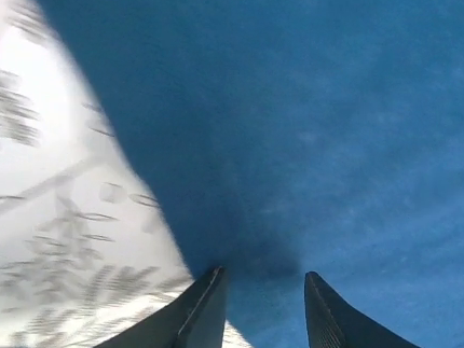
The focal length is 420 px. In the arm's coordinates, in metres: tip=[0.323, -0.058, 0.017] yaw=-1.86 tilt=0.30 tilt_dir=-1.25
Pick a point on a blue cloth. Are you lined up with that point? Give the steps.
Blue cloth: pixel (395, 130)
Where the gripper would land: (257, 264)
Error right in the picture ≈ 0.045 m
Error up in the picture ≈ 0.048 m
Picture right, in the arm's axes = (cos(yaw), sin(yaw)) = (cos(-1.86), sin(-1.86)) = (-0.285, -0.958)
Picture up, in the arm's axes = (-sin(yaw), cos(yaw)) = (0.958, -0.285)
Move = error right × picture right + error up × picture up = 0.045 × (-0.285, -0.958) + 0.048 × (0.958, -0.285) = (0.033, -0.057) m
New position = tip + move = (0.323, -0.058) + (0.033, -0.057) = (0.356, -0.115) m
Distance to move = √(0.033² + (-0.057)²) = 0.066 m
Lined up (within 0.02 m)? 0.066 ≥ 0.02, so no
